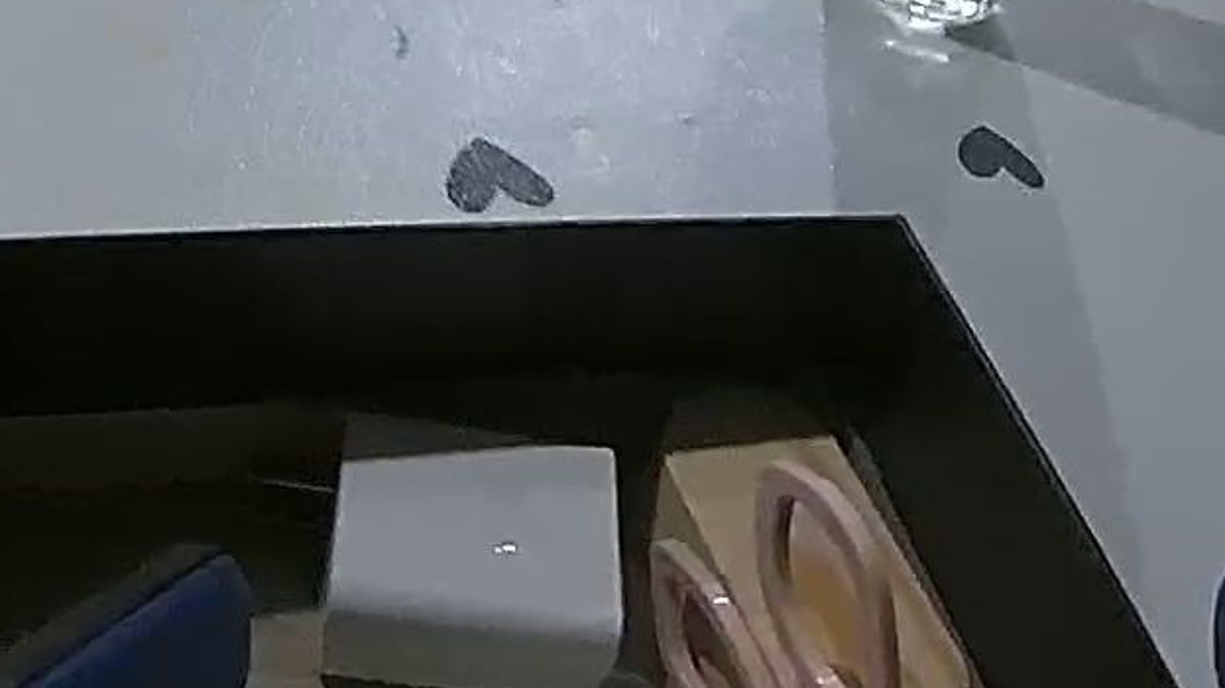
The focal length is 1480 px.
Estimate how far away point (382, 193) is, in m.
0.340
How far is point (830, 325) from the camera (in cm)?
29.3
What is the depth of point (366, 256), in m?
0.238
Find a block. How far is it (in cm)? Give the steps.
Location: (478, 569)
Opposite edges: (330, 565), (623, 577)
Size in pixels = sqrt((623 - 330)^2 + (577 - 565)^2) = 293 px
Actual size: about 5.0 cm
Distance = focal length * actual size / size in pixels = 1480 * 5.0 / 293 = 25.3 cm
